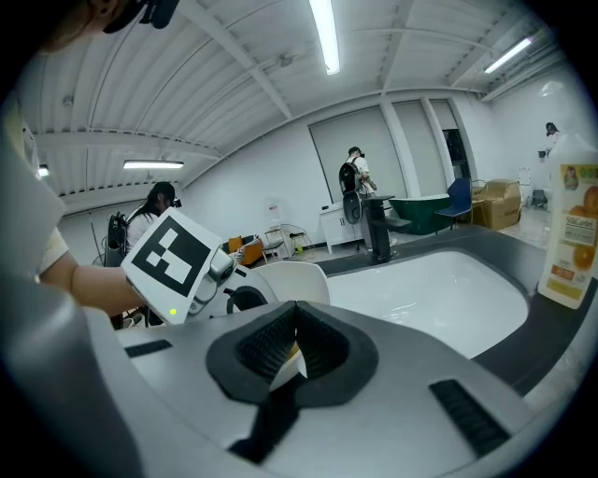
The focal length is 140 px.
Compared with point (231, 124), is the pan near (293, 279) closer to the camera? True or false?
True
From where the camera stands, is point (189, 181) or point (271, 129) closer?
Point (271, 129)
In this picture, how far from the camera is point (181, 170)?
Roughly 3.03m
